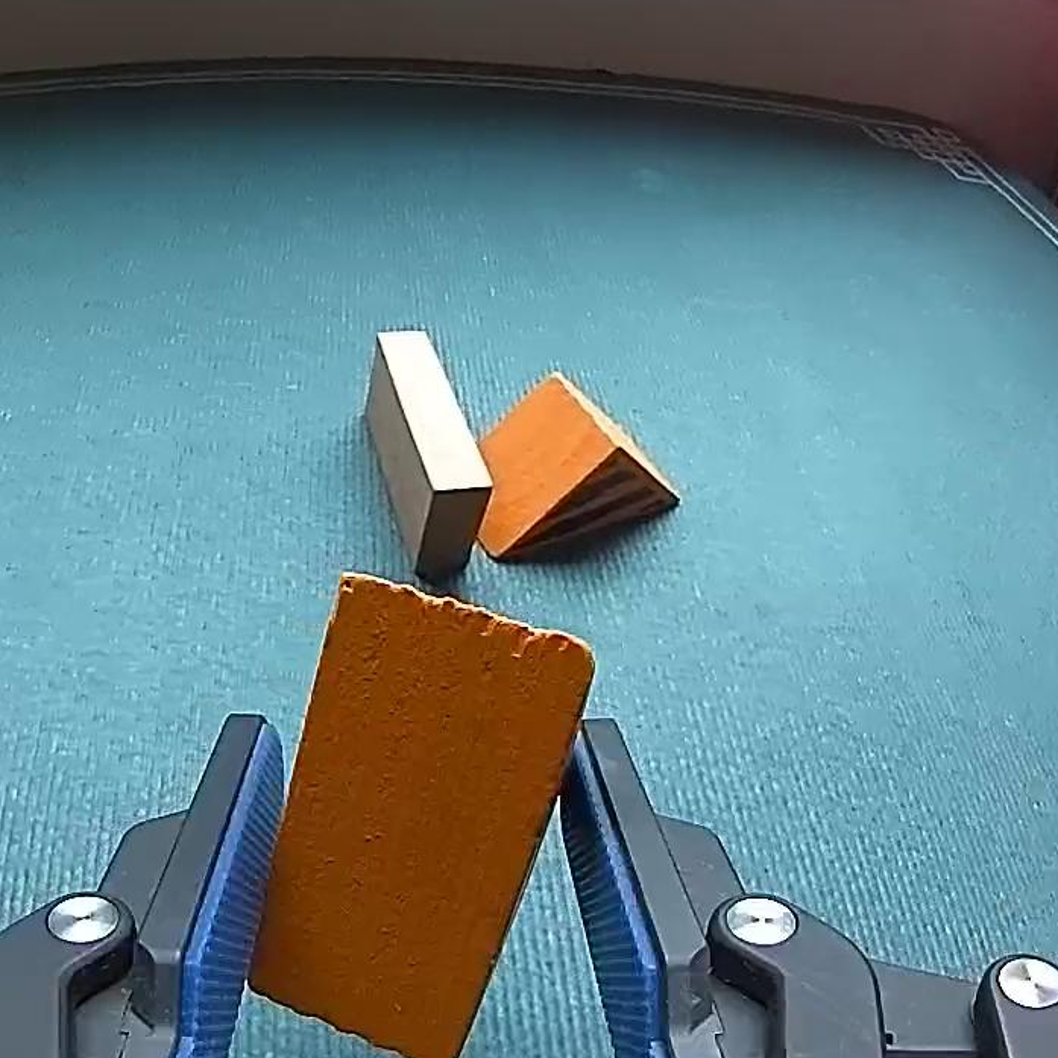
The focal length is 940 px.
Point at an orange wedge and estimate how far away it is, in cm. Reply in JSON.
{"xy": [565, 471], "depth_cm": 21.7}
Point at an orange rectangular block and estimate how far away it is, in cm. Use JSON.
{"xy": [421, 812], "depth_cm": 10.0}
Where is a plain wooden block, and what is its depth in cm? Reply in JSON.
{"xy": [425, 450], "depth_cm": 20.9}
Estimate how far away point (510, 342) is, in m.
0.288
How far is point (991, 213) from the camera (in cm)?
42.4
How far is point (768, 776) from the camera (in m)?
0.185
